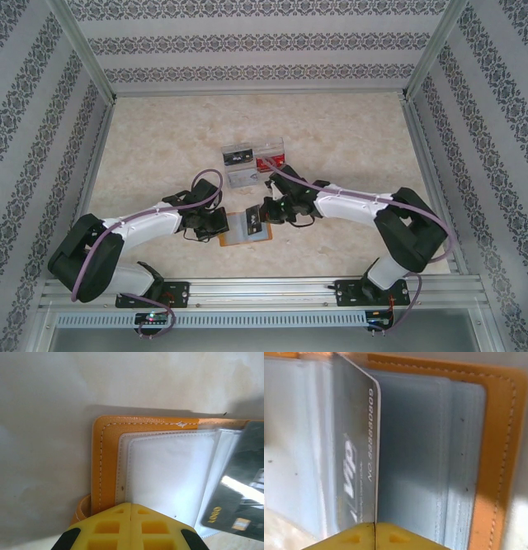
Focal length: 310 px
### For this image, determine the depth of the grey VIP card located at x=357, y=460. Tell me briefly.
119mm.

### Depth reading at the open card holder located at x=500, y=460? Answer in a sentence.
I'd estimate 107mm.

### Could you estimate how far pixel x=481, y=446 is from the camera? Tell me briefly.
Approximately 109mm.

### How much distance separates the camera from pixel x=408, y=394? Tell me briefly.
About 115mm from the camera.

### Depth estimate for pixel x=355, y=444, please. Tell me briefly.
Depth: 120mm.

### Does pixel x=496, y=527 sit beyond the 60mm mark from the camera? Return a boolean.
True

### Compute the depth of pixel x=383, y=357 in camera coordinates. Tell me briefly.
Close to 117mm.

